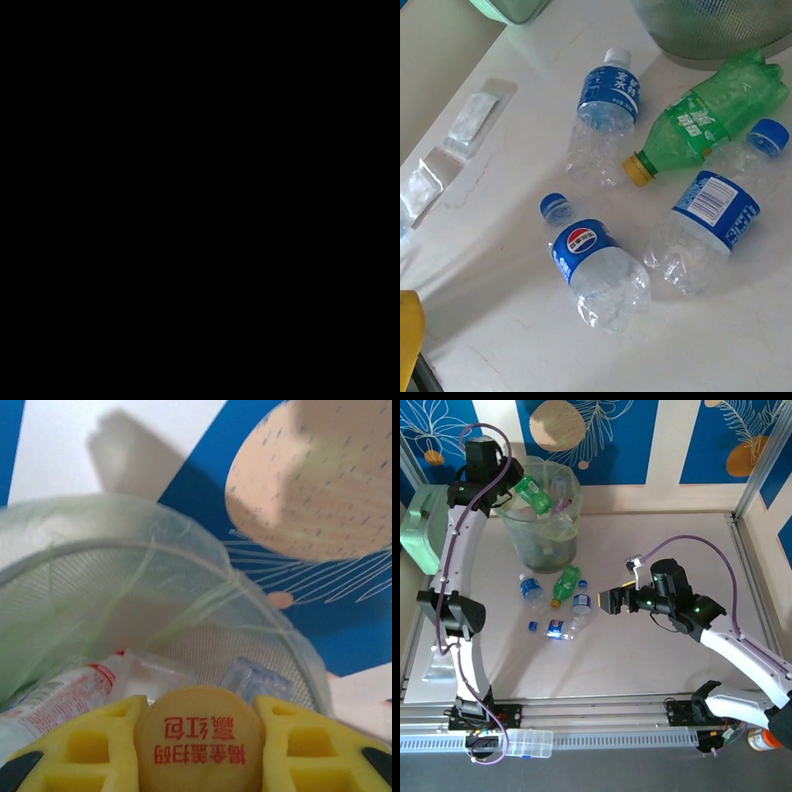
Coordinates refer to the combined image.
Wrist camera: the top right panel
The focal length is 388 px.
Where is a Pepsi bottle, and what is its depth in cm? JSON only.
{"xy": [590, 267], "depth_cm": 30.9}
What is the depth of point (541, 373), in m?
0.35
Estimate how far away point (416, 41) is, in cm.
64.7
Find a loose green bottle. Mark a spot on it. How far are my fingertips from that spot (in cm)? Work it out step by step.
Where the fingertips would meet: at (613, 312), depth ~ 9.4 cm
Loose green bottle: at (708, 115), depth ~ 32.8 cm
Ahead = object depth - fingertip depth = 32.8 - 9.4 = 23.4 cm
Right of the fingertips ~ 8.4 cm
Down from the fingertips ~ -8.3 cm
Straight-line distance = sqrt(ahead**2 + right**2 + down**2) = sqrt(23.4**2 + 8.4**2 + (-8.3)**2) = 26.2 cm
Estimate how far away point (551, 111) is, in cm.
51.5
